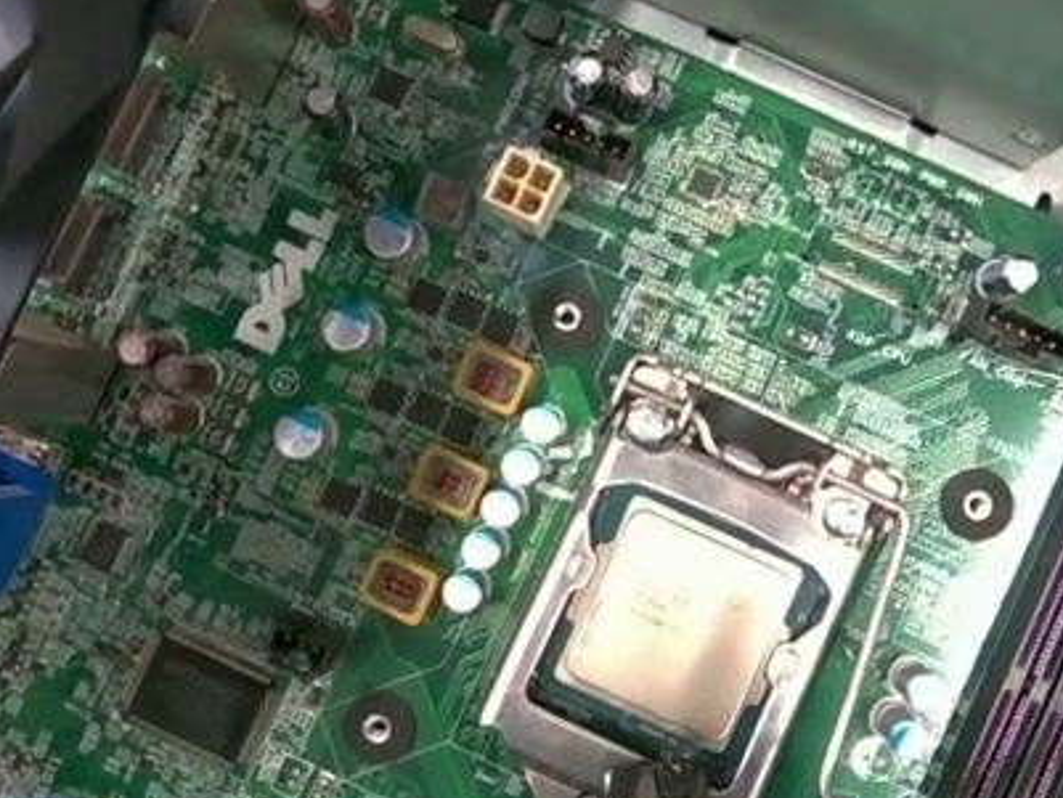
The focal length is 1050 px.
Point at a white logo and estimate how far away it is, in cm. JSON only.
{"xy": [295, 258], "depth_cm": 18.0}
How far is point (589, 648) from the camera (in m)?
0.169
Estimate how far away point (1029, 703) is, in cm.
16.9
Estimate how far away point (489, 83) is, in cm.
18.0
